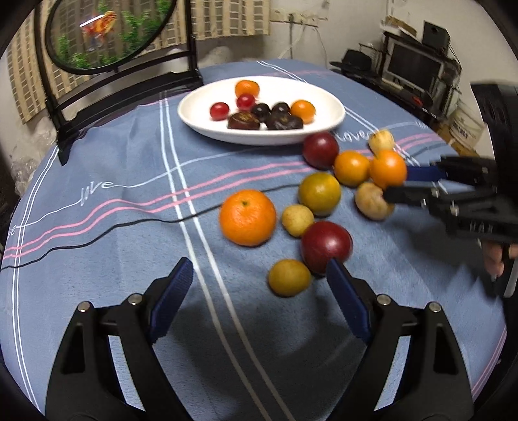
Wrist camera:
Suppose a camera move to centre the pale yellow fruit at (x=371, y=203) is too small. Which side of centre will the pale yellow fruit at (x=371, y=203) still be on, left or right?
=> right
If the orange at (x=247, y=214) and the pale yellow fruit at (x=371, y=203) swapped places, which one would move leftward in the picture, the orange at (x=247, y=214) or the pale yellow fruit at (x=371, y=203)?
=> the pale yellow fruit
